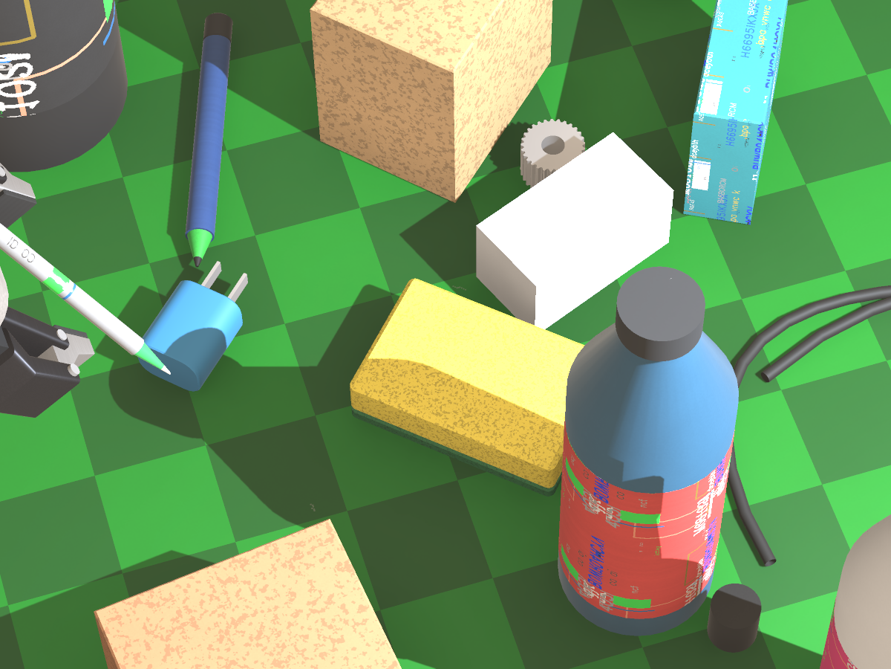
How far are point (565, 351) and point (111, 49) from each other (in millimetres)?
235

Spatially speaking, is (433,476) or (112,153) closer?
(433,476)

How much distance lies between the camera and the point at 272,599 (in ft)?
3.543

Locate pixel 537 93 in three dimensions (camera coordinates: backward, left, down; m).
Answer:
(-1.284, -0.040, -0.105)

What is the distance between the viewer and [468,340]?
1.188m

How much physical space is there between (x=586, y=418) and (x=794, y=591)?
0.538 ft

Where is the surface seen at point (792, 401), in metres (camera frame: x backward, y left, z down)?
(-1.201, -0.141, 0.027)

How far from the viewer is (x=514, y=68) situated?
1247mm

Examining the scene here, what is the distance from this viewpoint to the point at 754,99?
3.905 ft

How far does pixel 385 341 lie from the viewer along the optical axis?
118.9 centimetres

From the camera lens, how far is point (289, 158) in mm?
1267

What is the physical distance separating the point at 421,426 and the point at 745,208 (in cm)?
17.2

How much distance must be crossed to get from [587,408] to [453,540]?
153mm

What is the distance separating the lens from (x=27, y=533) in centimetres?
117.2

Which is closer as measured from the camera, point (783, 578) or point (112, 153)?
point (783, 578)

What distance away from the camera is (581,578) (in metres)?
1.126
